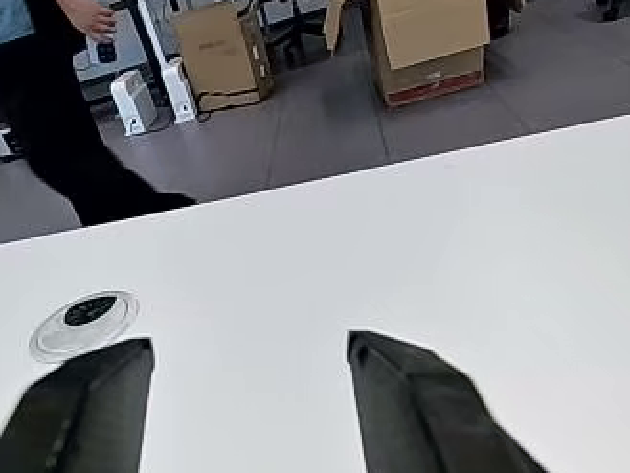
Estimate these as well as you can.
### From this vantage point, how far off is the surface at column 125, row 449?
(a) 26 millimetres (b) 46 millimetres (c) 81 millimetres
(c) 81 millimetres

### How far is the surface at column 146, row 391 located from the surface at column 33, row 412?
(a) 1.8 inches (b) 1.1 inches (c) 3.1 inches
(b) 1.1 inches

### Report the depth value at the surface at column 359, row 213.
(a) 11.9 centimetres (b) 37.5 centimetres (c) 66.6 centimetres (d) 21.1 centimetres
(b) 37.5 centimetres

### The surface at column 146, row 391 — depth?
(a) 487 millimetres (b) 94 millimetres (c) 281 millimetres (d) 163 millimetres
(b) 94 millimetres

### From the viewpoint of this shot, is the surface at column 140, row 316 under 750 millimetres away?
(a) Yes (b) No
(a) Yes

